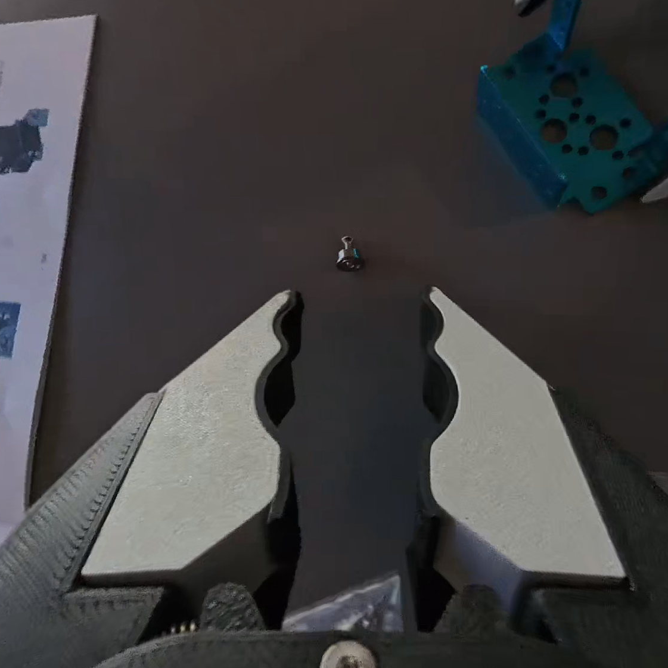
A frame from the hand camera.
Question: How far is the bracket at pixel (578, 130) located from the small silver screw at pixel (348, 257)? I need it in centimetres. Answer in JSON.
Answer: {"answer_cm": 8.1}

Question: How far is the small silver screw at pixel (348, 257) from where the picture was taken? I need it in centimetres. Answer in JSON.
Answer: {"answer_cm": 16.2}

Question: Is the bracket at pixel (578, 130) nearer the camera than pixel (3, 447), or is it the reverse? Answer in JSON.
Answer: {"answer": "bracket at pixel (578, 130)"}

